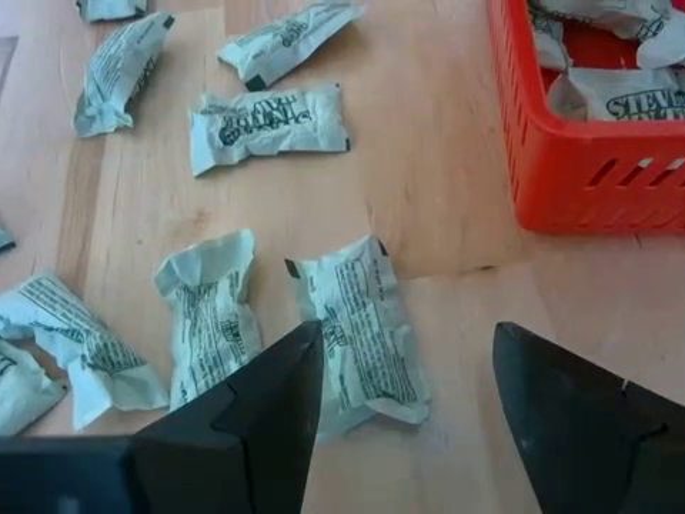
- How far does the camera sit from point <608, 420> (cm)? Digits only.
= 6.1
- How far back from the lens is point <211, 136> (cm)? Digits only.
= 15.8
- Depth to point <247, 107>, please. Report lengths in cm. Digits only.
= 16.6
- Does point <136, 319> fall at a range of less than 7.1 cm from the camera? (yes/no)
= no
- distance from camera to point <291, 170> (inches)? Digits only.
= 6.1
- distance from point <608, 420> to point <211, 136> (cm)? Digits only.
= 14.1
